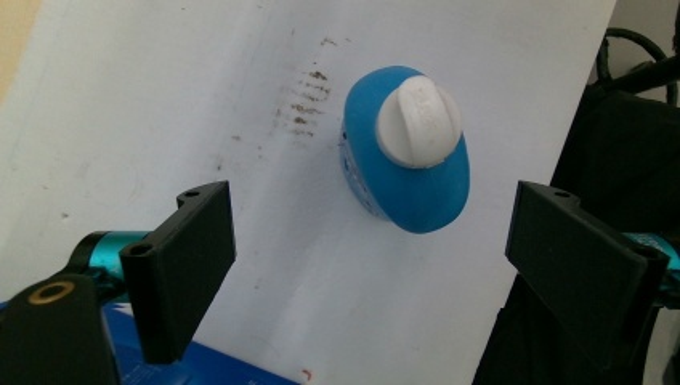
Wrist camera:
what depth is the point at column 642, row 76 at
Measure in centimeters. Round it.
Relative to the camera, the point at column 642, row 76 sits at a depth of 76 centimeters.

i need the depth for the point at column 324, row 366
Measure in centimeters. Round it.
The point at column 324, row 366 appears at a camera distance of 32 centimeters.

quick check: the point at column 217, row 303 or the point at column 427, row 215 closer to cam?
In the comparison between the point at column 217, row 303 and the point at column 427, row 215, the closer to the camera is the point at column 427, row 215.

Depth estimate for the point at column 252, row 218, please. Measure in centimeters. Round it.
The depth at the point at column 252, row 218 is 32 centimeters.

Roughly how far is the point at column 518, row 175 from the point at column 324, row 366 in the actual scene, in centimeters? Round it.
Measured point to point, the point at column 518, row 175 and the point at column 324, row 366 are 25 centimeters apart.

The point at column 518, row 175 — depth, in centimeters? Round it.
The point at column 518, row 175 lies at roughly 32 centimeters from the camera.

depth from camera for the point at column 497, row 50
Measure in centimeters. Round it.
The camera is separated from the point at column 497, row 50 by 33 centimeters.

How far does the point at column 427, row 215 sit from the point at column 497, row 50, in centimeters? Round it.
The point at column 497, row 50 and the point at column 427, row 215 sit about 24 centimeters from each other.

